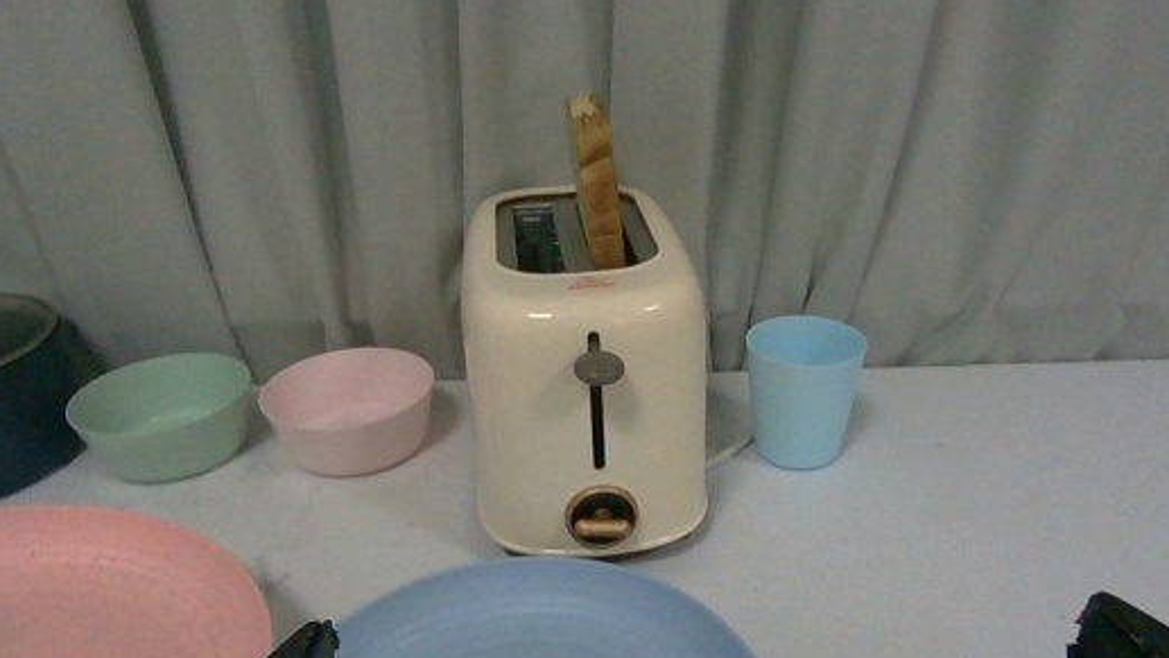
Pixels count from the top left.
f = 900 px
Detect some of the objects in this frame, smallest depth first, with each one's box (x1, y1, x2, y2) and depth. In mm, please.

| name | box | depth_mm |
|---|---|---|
| cream toaster | [461, 188, 708, 556] | 451 |
| bread slice | [568, 93, 626, 269] | 473 |
| light blue cup | [746, 317, 868, 470] | 557 |
| green bowl | [66, 353, 251, 484] | 681 |
| pink bowl | [258, 346, 434, 477] | 684 |

